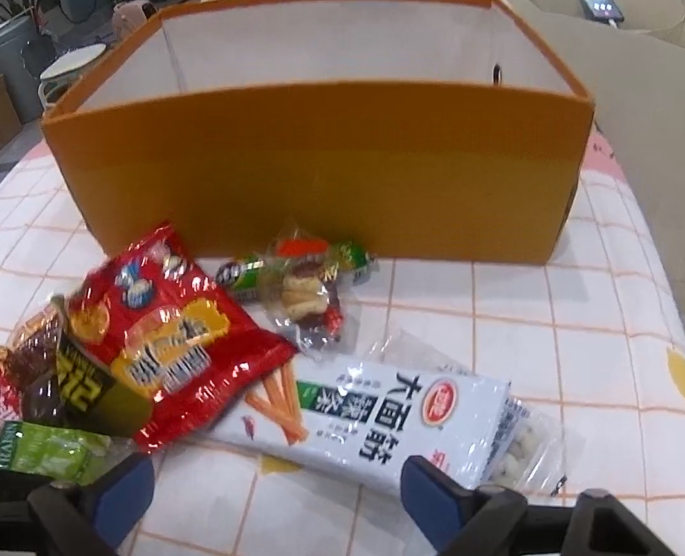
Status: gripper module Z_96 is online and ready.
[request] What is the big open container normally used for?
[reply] Storing or carrying things.
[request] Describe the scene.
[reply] Several packaged snacks, including a shiny red bag and a long white packet with Chinese writing, lie on a table with a white checked cloth. Behind them stands an open orange-brown box with a pale inside. Two dark gripper fingers with blue pads show at the bottom of the view.
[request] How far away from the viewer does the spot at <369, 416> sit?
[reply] About 18.9 centimeters.
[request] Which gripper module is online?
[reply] Gripper module Z_96 is online.
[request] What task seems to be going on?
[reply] The gripper seems to be set up to sort or pack the packaged snacks on the table.
